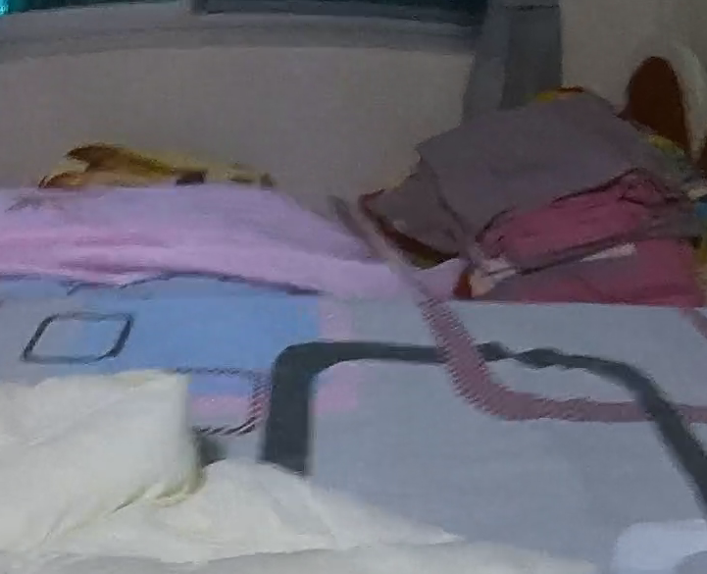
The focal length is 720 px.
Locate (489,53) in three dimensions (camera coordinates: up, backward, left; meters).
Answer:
(0.604, -1.797, -0.359)

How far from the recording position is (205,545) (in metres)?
0.255

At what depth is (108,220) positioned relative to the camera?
71.1 centimetres

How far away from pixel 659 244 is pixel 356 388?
101.9 centimetres

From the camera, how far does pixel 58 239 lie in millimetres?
661

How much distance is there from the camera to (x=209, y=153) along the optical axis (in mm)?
1792

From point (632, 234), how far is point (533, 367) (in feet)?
2.937

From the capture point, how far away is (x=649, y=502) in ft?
1.127

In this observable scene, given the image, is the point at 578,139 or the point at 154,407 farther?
the point at 578,139

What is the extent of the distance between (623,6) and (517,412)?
177.6 cm

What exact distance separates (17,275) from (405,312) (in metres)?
0.358

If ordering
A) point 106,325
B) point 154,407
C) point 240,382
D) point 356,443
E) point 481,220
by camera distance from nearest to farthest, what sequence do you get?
point 154,407 < point 356,443 < point 240,382 < point 106,325 < point 481,220

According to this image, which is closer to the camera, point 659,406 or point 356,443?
point 356,443

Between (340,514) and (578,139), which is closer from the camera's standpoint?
(340,514)

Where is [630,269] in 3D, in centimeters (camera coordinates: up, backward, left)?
(4.7, -123.3, -48.8)

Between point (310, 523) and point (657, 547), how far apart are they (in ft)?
0.560

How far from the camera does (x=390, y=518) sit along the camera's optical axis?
291 mm

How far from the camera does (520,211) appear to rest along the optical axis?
131.8cm

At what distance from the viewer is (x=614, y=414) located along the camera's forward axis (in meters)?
0.420

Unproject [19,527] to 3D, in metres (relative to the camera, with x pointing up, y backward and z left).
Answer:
(-0.091, -0.252, 0.129)

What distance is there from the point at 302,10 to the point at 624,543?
5.559 ft

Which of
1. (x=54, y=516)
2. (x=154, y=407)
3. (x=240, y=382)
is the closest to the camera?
(x=54, y=516)

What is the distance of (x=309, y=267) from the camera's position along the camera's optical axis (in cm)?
69.1
